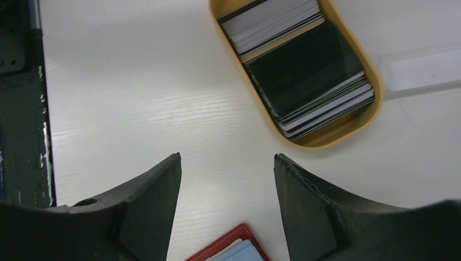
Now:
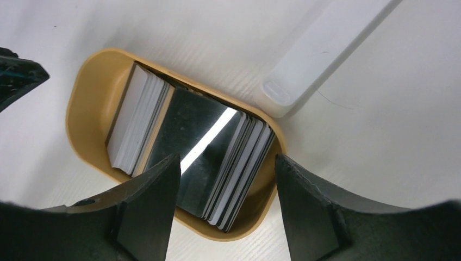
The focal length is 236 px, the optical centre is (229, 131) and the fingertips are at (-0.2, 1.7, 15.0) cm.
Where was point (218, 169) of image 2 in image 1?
[318, 95]
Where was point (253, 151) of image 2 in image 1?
[351, 100]
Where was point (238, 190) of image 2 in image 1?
[322, 118]
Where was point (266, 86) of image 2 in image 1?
[384, 68]
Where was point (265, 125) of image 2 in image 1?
[371, 89]
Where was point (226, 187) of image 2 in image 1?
[314, 110]
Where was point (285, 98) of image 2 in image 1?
[391, 85]
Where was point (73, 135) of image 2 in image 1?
out of view
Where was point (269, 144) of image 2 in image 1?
[365, 103]
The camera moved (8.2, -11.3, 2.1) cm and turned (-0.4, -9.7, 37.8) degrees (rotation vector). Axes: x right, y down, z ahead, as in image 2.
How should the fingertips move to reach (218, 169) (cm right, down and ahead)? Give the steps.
Match in image 1: (318, 95)
Lens distortion: small
With the camera's turn undone = (318, 95) rotated by (0.4, 9.7, -37.8) degrees = (319, 27)
Shift in y = 27 - 169 = -142 px
Pixels from centre = 27 - 131 = -104 px
Depth = (focal length × move down - pixels from centre × move ahead) / shift = (236 × (-11.3) - (-104) × 2.1) / (-142) = (-2666.8 - (-218.4)) / (-142) = -2448.4 / (-142) = 17.2 cm
Right of the camera = (x - centre x) × depth / focal length = (218 - 229) × 17.2 / 236 = -0.8 cm
Down from the camera = (y - centre y) × depth / focal length = (169 - 131) × 17.2 / 236 = 2.8 cm
From the fingertips = (right, down, depth) - fingertips = (-0.8, 2.8, 17.2) - (-0.2, 1.7, 15.0) = (-0.6, 1.1, 2.2) cm
Between the fingers? no
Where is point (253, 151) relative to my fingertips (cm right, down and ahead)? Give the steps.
Match in image 1: (351, 100)
Lens distortion: small
With the camera's turn undone = (351, 100) rotated by (0.4, 9.7, -37.8) degrees = (352, 7)
Shift in y = 7 - 151 = -144 px
Pixels from centre = 7 - 131 = -124 px
Depth = (focal length × move down - pixels from centre × move ahead) / shift = (236 × (-11.3) - (-124) × 2.1) / (-144) = (-2666.8 - (-260.4)) / (-144) = -2406.4 / (-144) = 16.7 cm
Right of the camera = (x - centre x) × depth / focal length = (253 - 229) × 16.7 / 236 = 1.7 cm
Down from the camera = (y - centre y) × depth / focal length = (151 - 131) × 16.7 / 236 = 1.4 cm
From the fingertips = (right, down, depth) - fingertips = (1.7, 1.4, 16.7) - (-0.2, 1.7, 15.0) = (1.9, -0.3, 1.7) cm
Between the fingers? maybe
